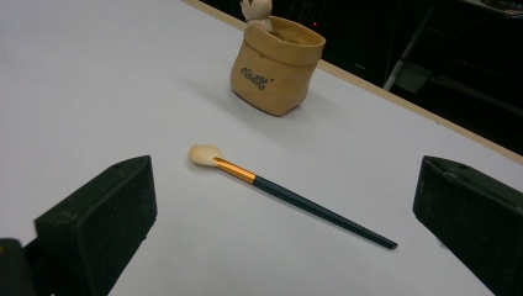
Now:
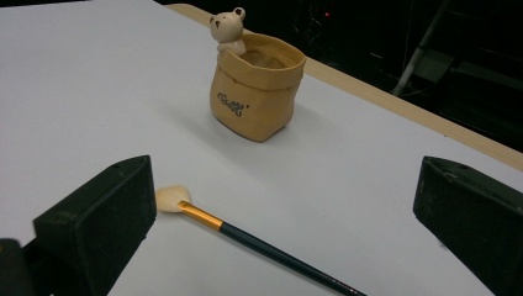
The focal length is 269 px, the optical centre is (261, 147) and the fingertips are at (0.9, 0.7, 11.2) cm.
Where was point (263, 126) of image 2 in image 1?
[283, 100]
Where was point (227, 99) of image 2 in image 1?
[252, 73]
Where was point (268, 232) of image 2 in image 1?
[295, 188]
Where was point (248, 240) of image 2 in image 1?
[281, 192]
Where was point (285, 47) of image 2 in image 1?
[304, 31]
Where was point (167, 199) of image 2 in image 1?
[203, 153]
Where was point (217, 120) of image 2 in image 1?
[237, 96]
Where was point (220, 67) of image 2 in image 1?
[247, 43]
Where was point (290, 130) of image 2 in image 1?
[303, 109]
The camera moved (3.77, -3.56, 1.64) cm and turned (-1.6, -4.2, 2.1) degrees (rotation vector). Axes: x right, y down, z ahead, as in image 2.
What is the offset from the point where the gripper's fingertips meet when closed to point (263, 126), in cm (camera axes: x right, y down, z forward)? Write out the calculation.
Match in image 1: (283, 100)
Lens distortion: small
Corrected for the turn = (283, 100) rotated by (1.6, 4.2, -2.1) degrees = (301, 91)
Parallax in x = 301 - 263 = 38 px
Pixels from centre = 301 - 261 = 40 px
Depth = (focal length * move right - pixels from centre * move ahead) / parallax = (269 * 3.77 - 40 * 1.64) / 38 = (1014.13 - 65.6) / 38 = 948.53 / 38 = 25.0 cm
Right of the camera = (x - centre x) * depth / focal length = (263 - 261) * 25.0 / 269 = 0.2 cm
Down from the camera = (y - centre y) * depth / focal length = (126 - 147) * 25.0 / 269 = -2.0 cm
Offset = (right, down, depth) - fingertips = (0.2, -2.0, 25.0) - (0.9, 0.7, 11.2) = (-0.7, -2.7, 13.8) cm
Between the fingers? no
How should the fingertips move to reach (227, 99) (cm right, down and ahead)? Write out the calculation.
Match in image 1: (252, 73)
Lens distortion: small
Corrected for the turn = (252, 73) rotated by (1.6, 4.2, -2.1) degrees = (269, 65)
Parallax in x = 269 - 227 = 42 px
Pixels from centre = 269 - 261 = 8 px
Depth = (focal length * move right - pixels from centre * move ahead) / parallax = (269 * 3.77 - 8 * 1.64) / 42 = (1014.13 - 13.12) / 42 = 1001.01 / 42 = 23.8 cm
Right of the camera = (x - centre x) * depth / focal length = (227 - 261) * 23.8 / 269 = -3.0 cm
Down from the camera = (y - centre y) * depth / focal length = (99 - 147) * 23.8 / 269 = -4.2 cm
Offset = (right, down, depth) - fingertips = (-3.0, -4.2, 23.8) - (0.9, 0.7, 11.2) = (-3.9, -4.9, 12.6) cm
Between the fingers? no
